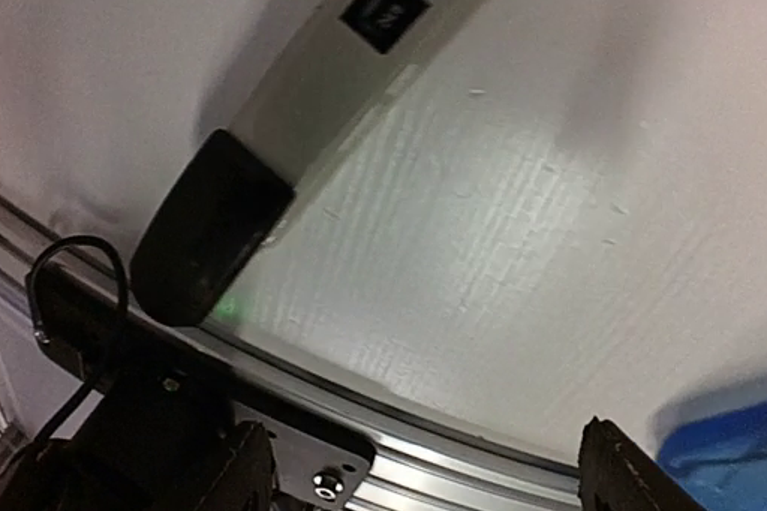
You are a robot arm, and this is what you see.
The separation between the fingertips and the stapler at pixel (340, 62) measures 83 millimeters.
